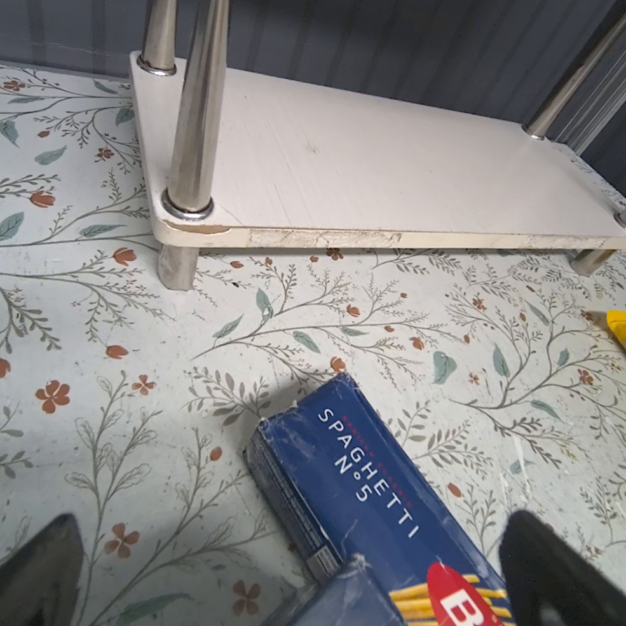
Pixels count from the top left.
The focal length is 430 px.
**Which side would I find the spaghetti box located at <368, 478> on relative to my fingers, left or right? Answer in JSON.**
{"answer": "right"}

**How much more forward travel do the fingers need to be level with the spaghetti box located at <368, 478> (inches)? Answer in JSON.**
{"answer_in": 3.4}

